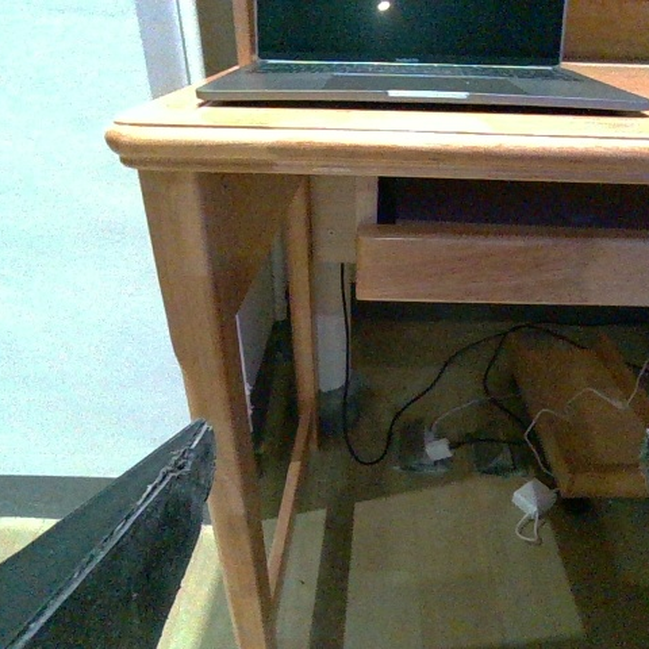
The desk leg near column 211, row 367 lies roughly 12.6 inches from the fingertips.
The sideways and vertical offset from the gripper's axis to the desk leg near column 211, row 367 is 5.1 inches left and 5.9 inches down.
